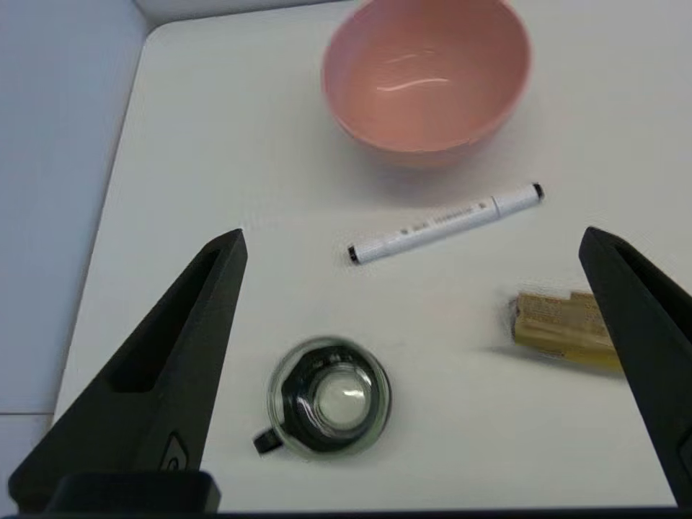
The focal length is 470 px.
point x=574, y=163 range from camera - 14.1 inches
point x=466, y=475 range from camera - 11.9 inches
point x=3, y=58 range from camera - 14.6 inches
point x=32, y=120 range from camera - 15.6 inches
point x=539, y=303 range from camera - 11.7 inches
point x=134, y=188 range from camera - 18.2 inches
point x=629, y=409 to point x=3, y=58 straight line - 20.3 inches
